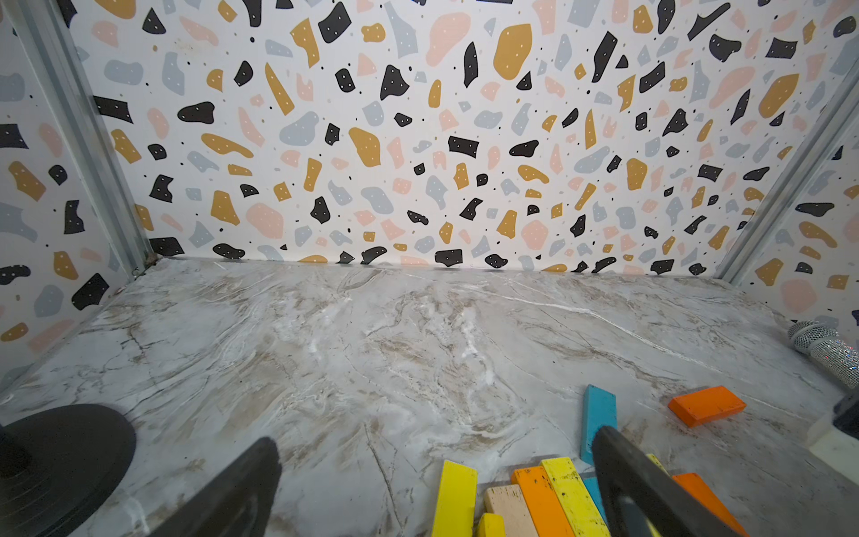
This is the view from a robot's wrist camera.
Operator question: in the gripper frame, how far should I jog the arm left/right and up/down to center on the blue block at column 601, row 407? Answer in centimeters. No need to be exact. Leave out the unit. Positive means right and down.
+19, +18

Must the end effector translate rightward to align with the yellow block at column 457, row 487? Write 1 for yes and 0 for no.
1

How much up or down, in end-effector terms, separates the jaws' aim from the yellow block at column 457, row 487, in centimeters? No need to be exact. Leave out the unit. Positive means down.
+17

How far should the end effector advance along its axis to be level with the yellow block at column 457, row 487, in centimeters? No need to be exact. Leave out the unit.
9

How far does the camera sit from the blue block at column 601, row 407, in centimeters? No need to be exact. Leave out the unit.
33

